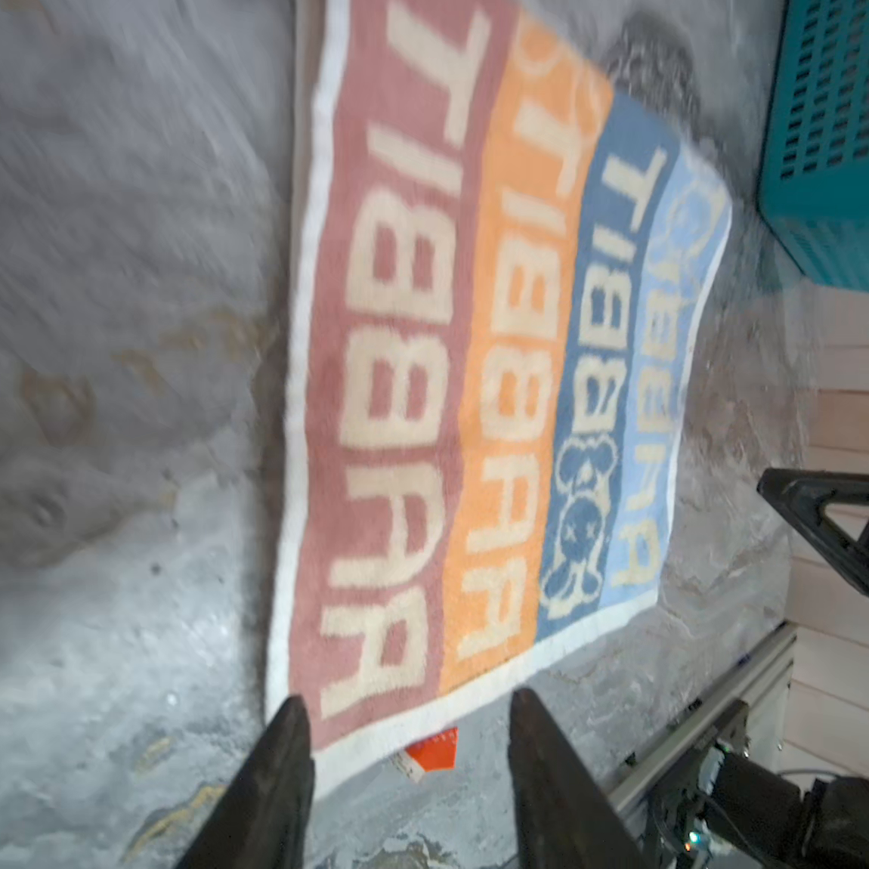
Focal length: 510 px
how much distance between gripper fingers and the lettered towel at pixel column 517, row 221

6.5 inches.

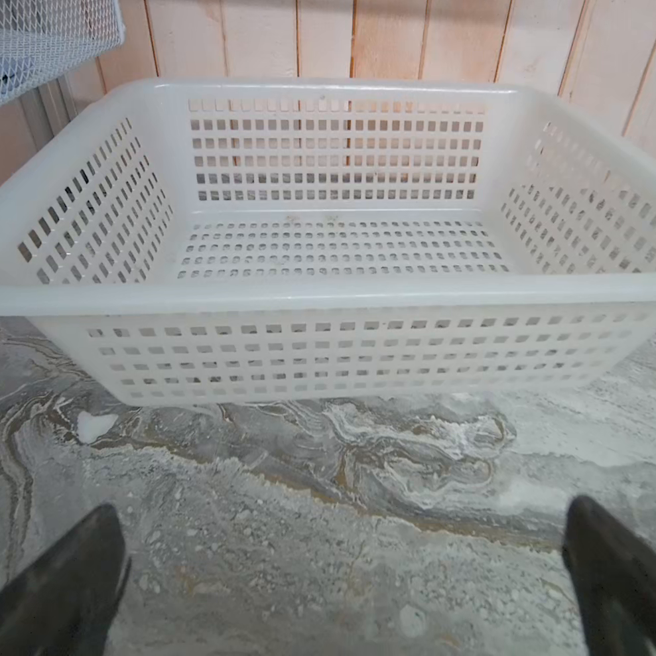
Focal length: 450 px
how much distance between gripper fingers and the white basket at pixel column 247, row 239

11.6 inches.

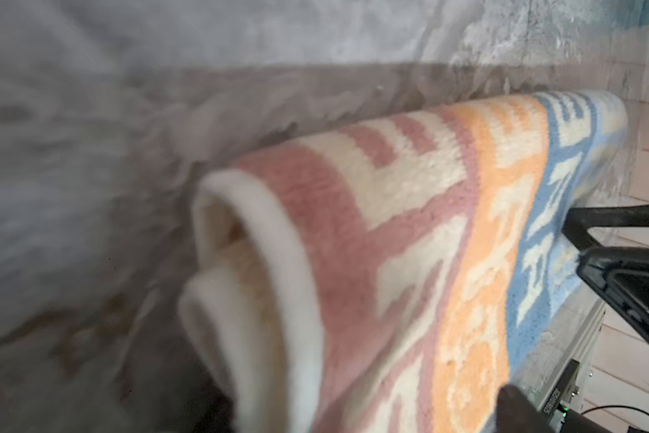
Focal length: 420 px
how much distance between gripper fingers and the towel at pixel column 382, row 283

1.1 inches.

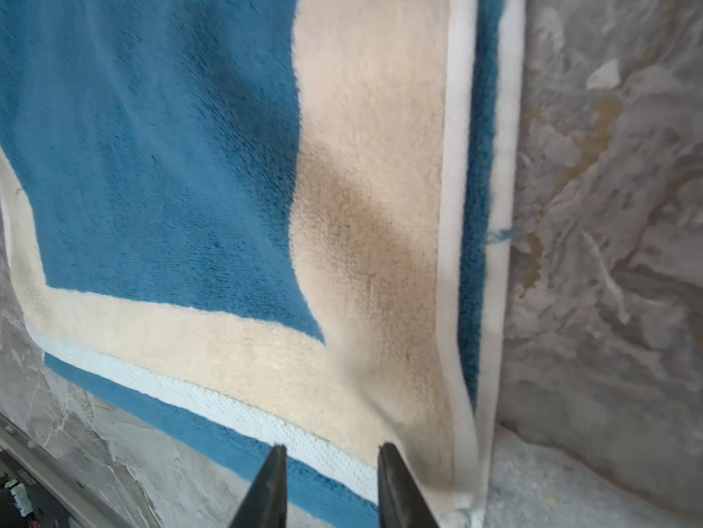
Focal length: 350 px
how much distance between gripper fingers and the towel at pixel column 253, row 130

3.7 inches.

